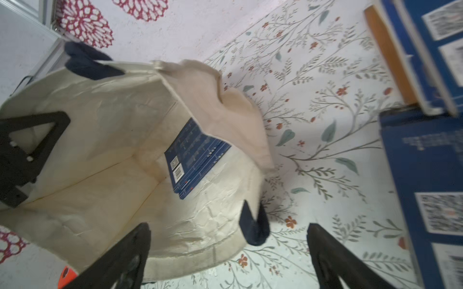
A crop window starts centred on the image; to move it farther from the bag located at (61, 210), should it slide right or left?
Right
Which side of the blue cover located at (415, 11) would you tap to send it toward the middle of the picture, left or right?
Right
